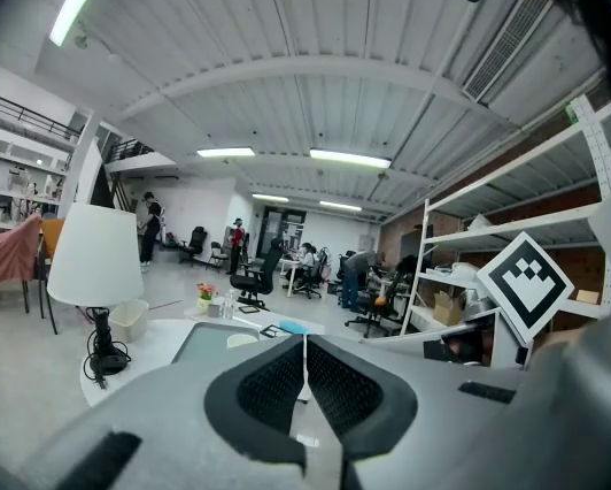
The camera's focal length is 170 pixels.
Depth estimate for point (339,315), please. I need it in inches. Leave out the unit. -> 116.8
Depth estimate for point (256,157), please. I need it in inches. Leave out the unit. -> 138.7
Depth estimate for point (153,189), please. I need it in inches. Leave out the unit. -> 187.0
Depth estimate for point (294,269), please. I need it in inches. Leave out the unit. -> 138.9
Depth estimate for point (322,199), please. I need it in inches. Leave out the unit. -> 202.6
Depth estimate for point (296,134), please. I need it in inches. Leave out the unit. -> 104.2
